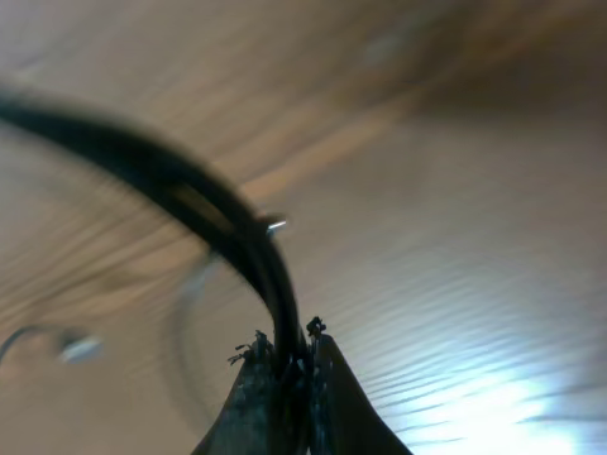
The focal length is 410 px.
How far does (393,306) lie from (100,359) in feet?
0.807

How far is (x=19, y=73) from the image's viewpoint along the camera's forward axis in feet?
1.142

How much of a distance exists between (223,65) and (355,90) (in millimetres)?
94

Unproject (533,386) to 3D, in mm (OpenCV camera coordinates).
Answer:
(117, 81, 214)

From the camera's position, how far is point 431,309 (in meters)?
0.230

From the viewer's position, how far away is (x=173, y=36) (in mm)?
284

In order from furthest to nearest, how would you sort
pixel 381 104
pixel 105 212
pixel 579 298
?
pixel 105 212, pixel 381 104, pixel 579 298

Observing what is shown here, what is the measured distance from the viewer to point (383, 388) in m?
0.243

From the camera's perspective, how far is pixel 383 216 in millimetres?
236

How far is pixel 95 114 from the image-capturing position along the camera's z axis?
316 millimetres

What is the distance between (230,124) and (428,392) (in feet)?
0.666

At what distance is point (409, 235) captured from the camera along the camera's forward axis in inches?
9.14

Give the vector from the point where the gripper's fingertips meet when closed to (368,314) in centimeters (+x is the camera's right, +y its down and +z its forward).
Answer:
(4.3, 1.6, 14.9)

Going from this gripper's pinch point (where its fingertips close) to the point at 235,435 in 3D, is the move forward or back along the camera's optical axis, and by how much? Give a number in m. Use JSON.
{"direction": "back", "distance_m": 0.035}

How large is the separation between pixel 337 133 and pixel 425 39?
0.222 feet

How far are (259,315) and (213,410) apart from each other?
3.26 inches

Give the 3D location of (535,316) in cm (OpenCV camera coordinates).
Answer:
(11.6, 4.5, 21.1)

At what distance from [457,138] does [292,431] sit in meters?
0.193

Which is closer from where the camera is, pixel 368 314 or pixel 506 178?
pixel 506 178

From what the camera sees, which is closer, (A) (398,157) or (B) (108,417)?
(A) (398,157)

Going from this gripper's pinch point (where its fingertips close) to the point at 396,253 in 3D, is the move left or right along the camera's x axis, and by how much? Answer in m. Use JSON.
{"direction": "right", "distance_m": 0.057}

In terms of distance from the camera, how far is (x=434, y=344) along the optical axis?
0.756 feet

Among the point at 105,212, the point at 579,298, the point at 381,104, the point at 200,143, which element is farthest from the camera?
the point at 105,212

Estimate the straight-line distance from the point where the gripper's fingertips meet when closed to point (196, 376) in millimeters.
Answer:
223

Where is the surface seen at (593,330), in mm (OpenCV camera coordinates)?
(139, 49, 203)

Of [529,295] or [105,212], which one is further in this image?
[105,212]

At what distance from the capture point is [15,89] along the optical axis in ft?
1.153
